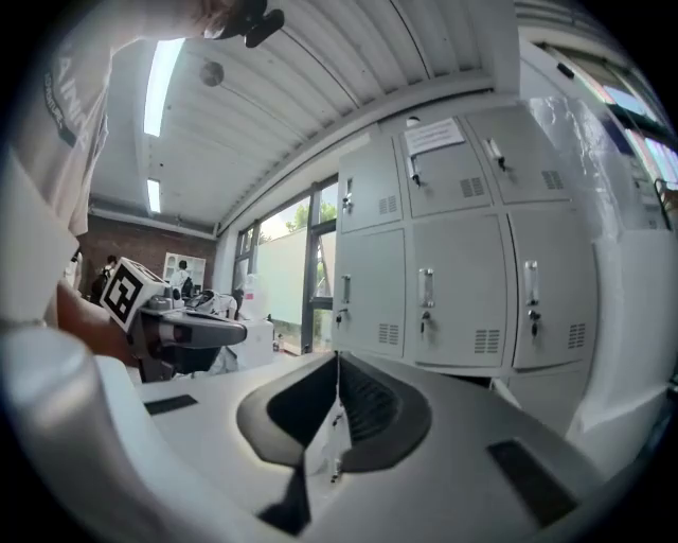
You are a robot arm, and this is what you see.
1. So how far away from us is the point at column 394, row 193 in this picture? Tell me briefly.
Estimated at 54 centimetres.
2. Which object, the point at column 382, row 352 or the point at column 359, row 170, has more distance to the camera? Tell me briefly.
The point at column 359, row 170 is further.
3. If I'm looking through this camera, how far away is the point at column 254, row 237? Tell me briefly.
Close to 289 centimetres.
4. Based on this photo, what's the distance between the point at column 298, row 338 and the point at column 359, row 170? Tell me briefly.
~184 centimetres
